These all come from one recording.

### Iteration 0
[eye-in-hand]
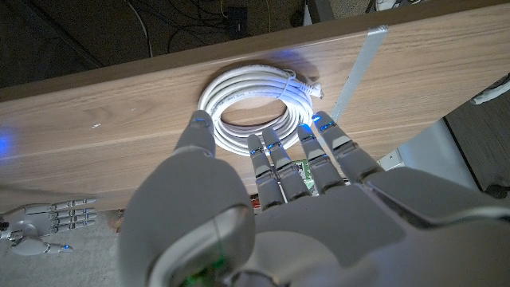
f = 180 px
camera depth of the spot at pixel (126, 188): 59 cm
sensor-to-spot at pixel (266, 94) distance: 20 cm
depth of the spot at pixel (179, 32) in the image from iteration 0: 102 cm

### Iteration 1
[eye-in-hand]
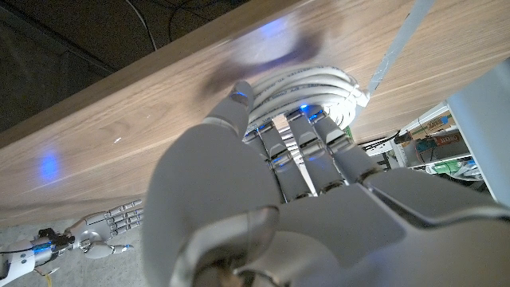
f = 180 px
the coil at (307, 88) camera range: 13 cm
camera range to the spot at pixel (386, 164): 208 cm
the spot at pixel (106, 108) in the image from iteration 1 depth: 19 cm
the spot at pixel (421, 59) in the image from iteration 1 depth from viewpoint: 23 cm
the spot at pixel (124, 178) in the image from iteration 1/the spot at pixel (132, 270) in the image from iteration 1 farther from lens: the spot at pixel (132, 270) in the image from iteration 1
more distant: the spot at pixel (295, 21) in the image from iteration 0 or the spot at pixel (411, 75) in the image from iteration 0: the spot at pixel (295, 21) in the image from iteration 0
